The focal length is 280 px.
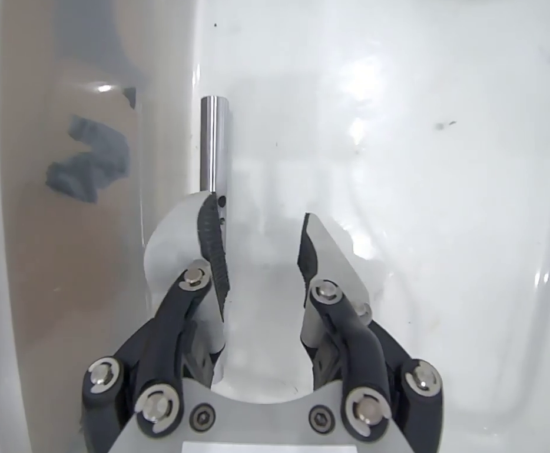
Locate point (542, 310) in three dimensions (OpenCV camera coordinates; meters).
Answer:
(0.122, 0.038, 0.129)

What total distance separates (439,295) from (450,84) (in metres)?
0.096

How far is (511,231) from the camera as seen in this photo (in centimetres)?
12.8

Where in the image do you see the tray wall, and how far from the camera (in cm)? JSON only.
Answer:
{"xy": [41, 80], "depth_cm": 7.5}

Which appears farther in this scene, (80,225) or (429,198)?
(429,198)

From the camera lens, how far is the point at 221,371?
0.161m

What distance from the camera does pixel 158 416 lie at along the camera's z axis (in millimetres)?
57

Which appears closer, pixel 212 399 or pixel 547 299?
pixel 212 399

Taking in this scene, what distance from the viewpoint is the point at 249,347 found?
6.29 inches

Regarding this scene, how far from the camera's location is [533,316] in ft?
0.427

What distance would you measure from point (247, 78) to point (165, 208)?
0.078 meters

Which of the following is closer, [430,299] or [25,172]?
[25,172]

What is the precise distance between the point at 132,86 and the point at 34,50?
0.042 metres

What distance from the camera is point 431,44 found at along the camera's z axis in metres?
0.124

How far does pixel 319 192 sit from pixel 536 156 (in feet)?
0.310

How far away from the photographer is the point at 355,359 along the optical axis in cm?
7.0

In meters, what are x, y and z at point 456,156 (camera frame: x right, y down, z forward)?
(0.081, -0.031, 0.128)

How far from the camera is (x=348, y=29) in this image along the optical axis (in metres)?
0.129
